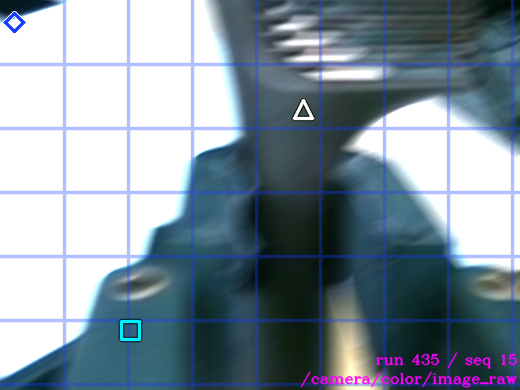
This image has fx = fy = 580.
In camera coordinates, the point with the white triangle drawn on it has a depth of 9.4 cm.
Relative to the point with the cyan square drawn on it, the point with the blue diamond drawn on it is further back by 31.7 cm.
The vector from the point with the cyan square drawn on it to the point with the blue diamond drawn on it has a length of 37.6 cm.
